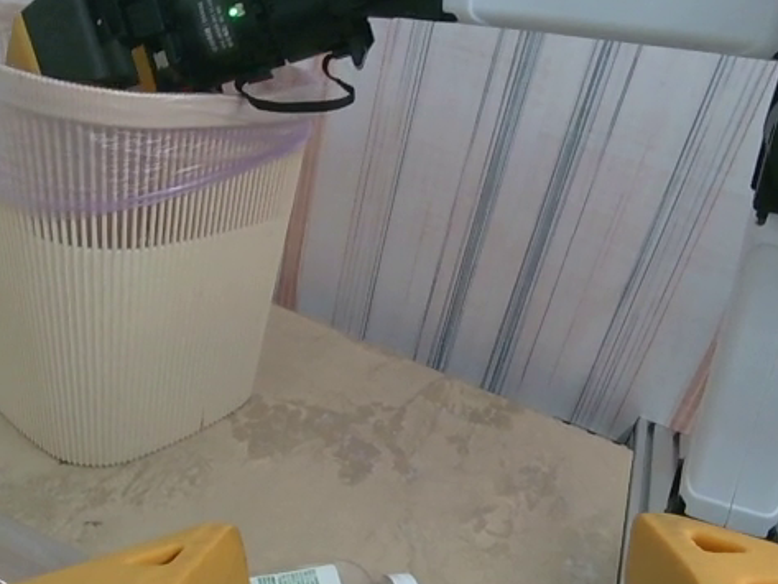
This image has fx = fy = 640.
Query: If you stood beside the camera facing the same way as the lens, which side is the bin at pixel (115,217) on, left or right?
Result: left
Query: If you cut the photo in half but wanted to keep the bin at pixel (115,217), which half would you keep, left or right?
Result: left
